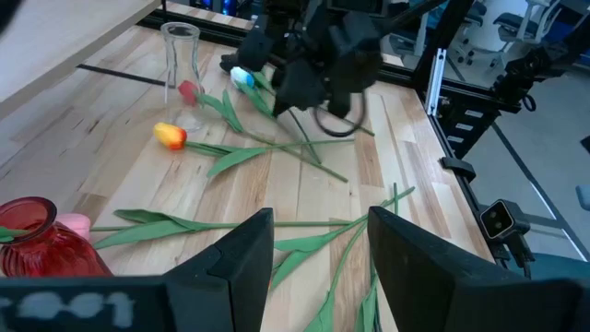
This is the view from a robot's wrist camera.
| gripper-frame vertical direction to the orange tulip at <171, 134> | Down |
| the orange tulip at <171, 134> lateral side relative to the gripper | Left |
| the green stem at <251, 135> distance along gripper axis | 369 mm |
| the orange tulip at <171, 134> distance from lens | 410 mm |
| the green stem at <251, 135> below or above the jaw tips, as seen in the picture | Above |
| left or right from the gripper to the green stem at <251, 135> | Left |
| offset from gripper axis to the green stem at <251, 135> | 84 mm to the left; 57 mm down |
